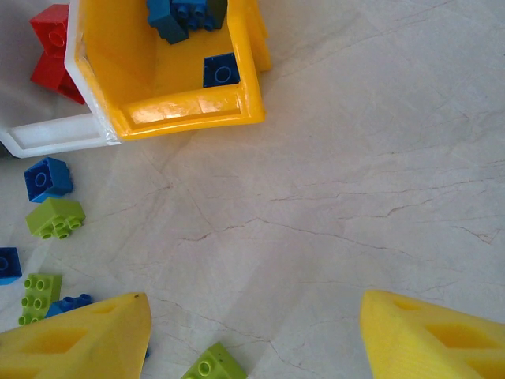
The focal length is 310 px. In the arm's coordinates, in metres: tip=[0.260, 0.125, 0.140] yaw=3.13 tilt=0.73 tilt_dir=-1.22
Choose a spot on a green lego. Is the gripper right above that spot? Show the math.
Green lego: pixel (213, 365)
Spot straight below the gripper: (310, 279)
Gap right in the picture: about -0.065 m
Gap up in the picture: about -0.056 m
Picture right, in the arm's axes = (cos(yaw), sin(yaw)) = (cos(3.13), sin(3.13)) = (-1.000, 0.012)
Picture up, in the arm's axes = (-sin(yaw), cos(yaw)) = (-0.012, -1.000)
Move = gap right * picture right + gap up * picture up = -0.065 * (-1.000, 0.012) + (-0.056) * (-0.012, -1.000) = (0.066, 0.055) m
New position = tip + move = (0.260, 0.125) + (0.066, 0.055) = (0.326, 0.180) m
Distance to move = sqrt(0.066^2 + 0.055^2) = 0.086 m
Lined up (within 0.02 m)? 0.086 >= 0.02, so no
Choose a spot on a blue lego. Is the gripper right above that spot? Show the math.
Blue lego: pixel (47, 178)
Spot straight below the gripper: (310, 279)
Gap right in the picture: about -0.229 m
Gap up in the picture: about 0.087 m
Picture right, in the arm's axes = (cos(yaw), sin(yaw)) = (cos(3.13), sin(3.13)) = (-1.000, 0.012)
Picture up, in the arm's axes = (-sin(yaw), cos(yaw)) = (-0.012, -1.000)
Move = gap right * picture right + gap up * picture up = -0.229 * (-1.000, 0.012) + 0.087 * (-0.012, -1.000) = (0.228, -0.090) m
New position = tip + move = (0.260, 0.125) + (0.228, -0.090) = (0.488, 0.035) m
Distance to move = sqrt(0.228^2 + (-0.090)^2) = 0.245 m
Lined up (within 0.02 m)? 0.245 >= 0.02, so no
